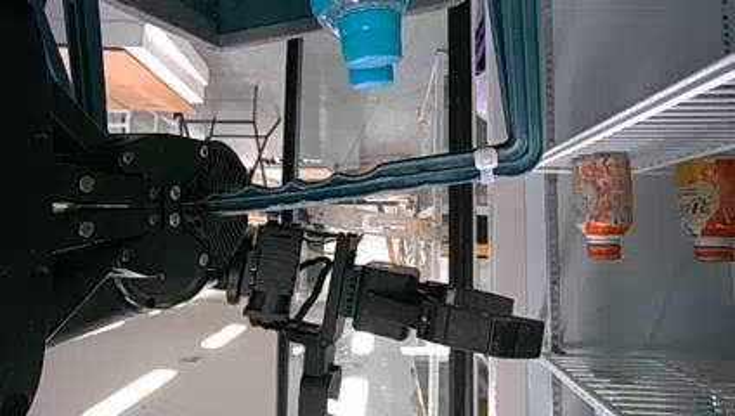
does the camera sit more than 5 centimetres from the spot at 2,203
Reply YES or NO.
YES
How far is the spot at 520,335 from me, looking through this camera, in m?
0.264
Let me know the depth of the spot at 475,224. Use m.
1.308
